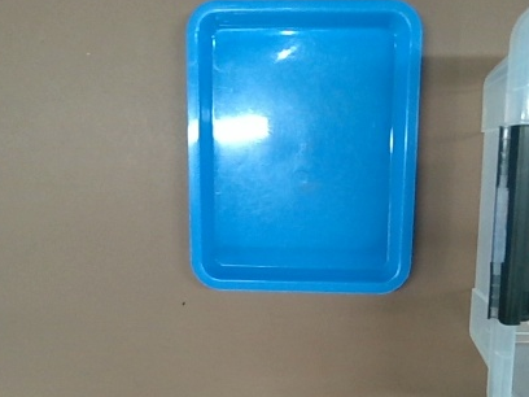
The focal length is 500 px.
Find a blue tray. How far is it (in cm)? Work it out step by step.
Location: (302, 88)
Edges: (304, 0), (304, 289)
Span in pixels = 289 − 0 = 289 px
Physical span ≈ 33.1 cm
Distance from the camera = focal length × physical span ÷ span in pixels = 500 × 33.1 ÷ 289 = 57.3 cm
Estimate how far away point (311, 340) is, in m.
0.649
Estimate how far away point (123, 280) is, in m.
0.645
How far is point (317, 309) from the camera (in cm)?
64.1
